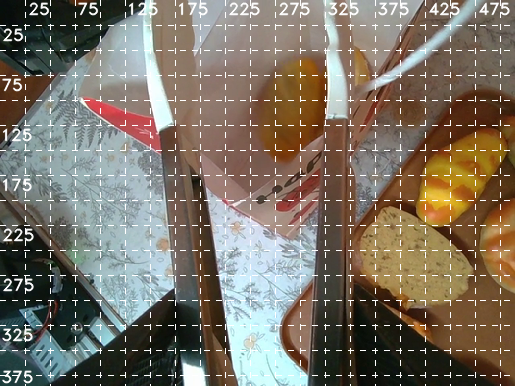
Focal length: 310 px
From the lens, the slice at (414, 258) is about 324 mm away.
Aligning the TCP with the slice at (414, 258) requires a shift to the right.
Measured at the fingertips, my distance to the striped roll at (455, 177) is 300 mm.
